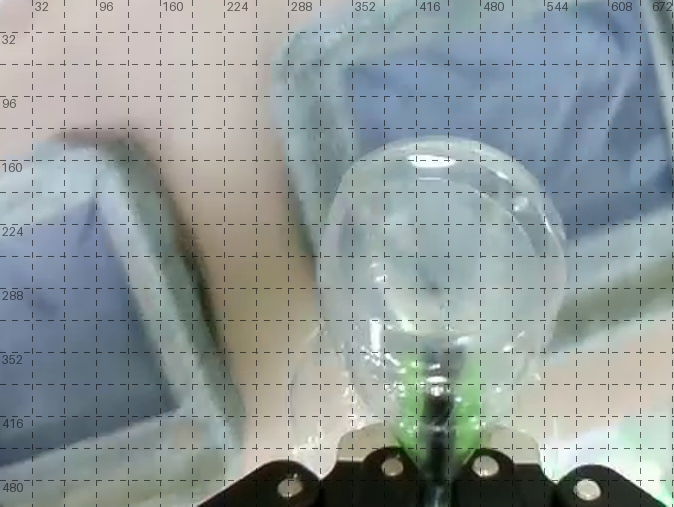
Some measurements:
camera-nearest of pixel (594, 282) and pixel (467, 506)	pixel (467, 506)
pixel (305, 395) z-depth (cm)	43.8
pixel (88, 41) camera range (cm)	37.2
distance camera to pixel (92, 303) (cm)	40.7
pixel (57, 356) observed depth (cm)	41.5
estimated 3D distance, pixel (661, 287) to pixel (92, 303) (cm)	37.5
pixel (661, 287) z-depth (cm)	37.9
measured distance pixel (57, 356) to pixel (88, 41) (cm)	21.2
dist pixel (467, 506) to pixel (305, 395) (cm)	34.6
